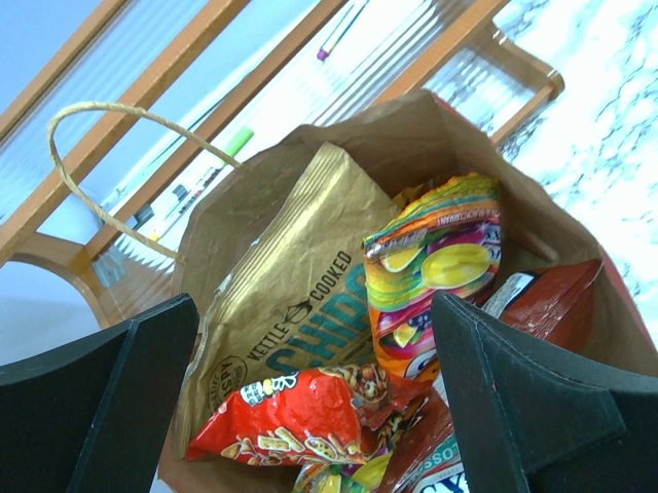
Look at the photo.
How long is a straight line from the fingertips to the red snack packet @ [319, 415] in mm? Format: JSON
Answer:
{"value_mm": 105}
